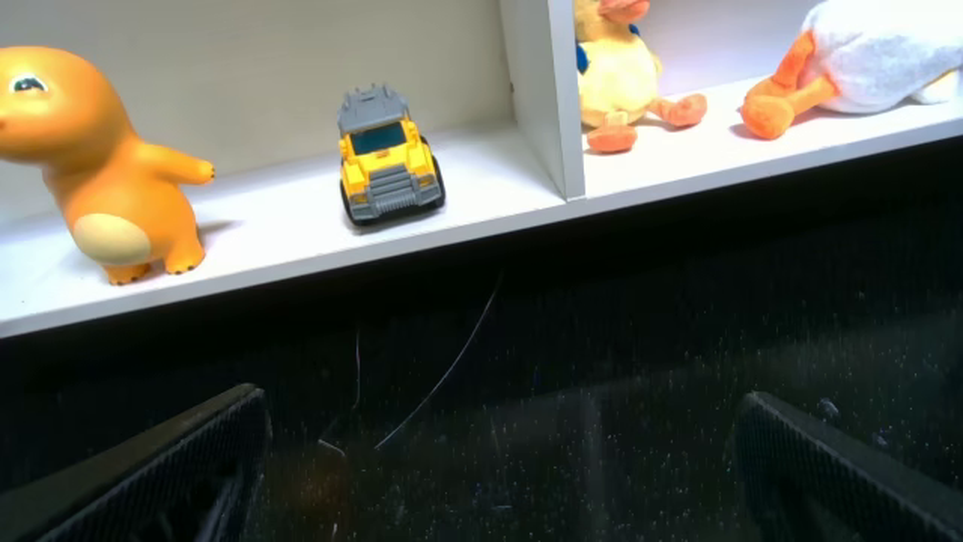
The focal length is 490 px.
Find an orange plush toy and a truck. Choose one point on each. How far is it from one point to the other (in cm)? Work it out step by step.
Orange plush toy: pixel (115, 175), depth ~ 27.2 cm
Truck: pixel (393, 182), depth ~ 28.6 cm
Offset across the image ~ 15.5 cm
Depth offset = 28.6 - 27.2 = 1.4 cm
Total distance = sqrt(offset across the image**2 + depth offset**2) = sqrt(15.5**2 + 1.4**2) = 15.6 cm
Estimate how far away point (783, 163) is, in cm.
28.6
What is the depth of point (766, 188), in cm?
44.9
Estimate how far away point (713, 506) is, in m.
0.228
